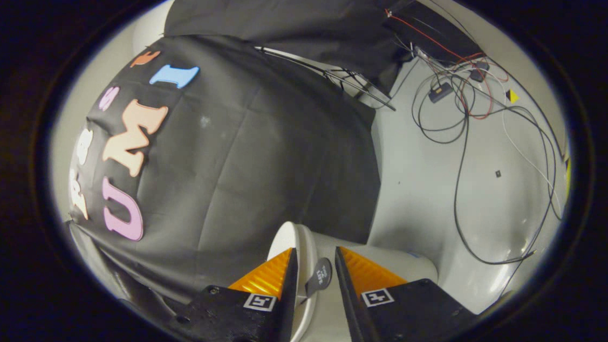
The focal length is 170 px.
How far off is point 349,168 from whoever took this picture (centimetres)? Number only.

66.8

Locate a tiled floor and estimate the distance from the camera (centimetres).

No tiled floor visible.

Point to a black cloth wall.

248,151

